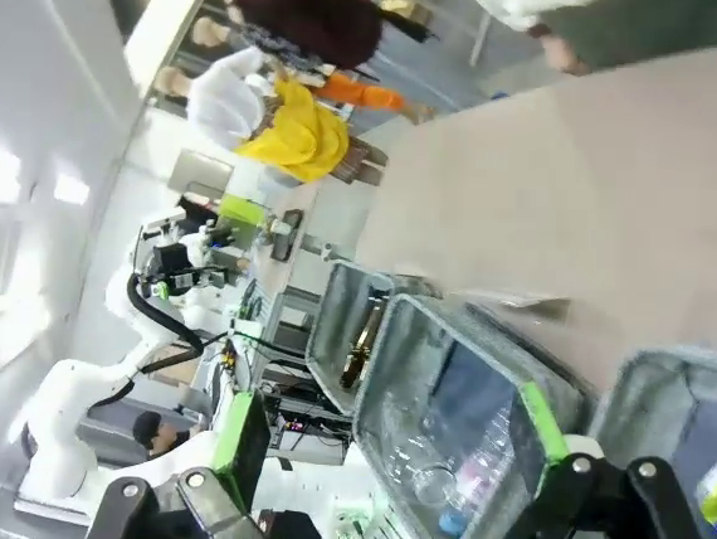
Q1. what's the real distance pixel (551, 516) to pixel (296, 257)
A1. 2.17 m

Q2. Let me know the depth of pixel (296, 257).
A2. 2.21 m

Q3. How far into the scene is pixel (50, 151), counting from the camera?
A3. 2.92 m

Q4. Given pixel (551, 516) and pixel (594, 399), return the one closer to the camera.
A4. Pixel (551, 516)

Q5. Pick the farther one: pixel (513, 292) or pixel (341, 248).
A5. Pixel (341, 248)

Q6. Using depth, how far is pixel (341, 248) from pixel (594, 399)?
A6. 1.92 m

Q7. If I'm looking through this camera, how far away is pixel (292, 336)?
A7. 2.65 m

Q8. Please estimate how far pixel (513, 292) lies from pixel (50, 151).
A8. 3.65 m

